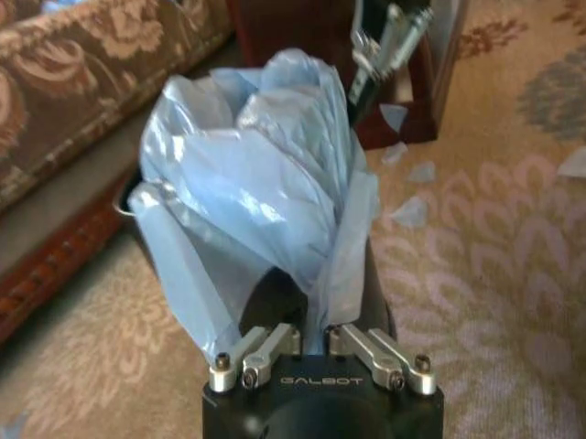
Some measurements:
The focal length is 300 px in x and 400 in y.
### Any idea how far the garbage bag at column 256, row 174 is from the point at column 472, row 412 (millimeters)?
285 millimeters

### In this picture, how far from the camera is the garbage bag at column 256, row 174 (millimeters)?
201 millimeters

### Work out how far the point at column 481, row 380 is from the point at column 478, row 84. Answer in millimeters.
616 millimeters

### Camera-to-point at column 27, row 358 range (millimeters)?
717 millimeters

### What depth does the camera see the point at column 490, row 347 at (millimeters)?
335 millimeters

